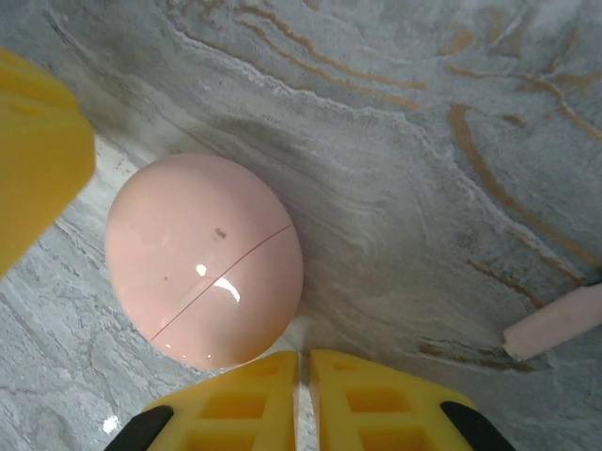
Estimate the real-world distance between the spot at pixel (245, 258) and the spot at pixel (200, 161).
0.023m
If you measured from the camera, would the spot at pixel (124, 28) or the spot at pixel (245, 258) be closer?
the spot at pixel (245, 258)
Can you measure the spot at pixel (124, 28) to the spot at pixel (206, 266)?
0.066m
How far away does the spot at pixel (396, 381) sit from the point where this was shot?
0.071m
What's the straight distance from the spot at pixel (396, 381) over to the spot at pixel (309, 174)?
0.046m
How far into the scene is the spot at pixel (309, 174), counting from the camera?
0.081m
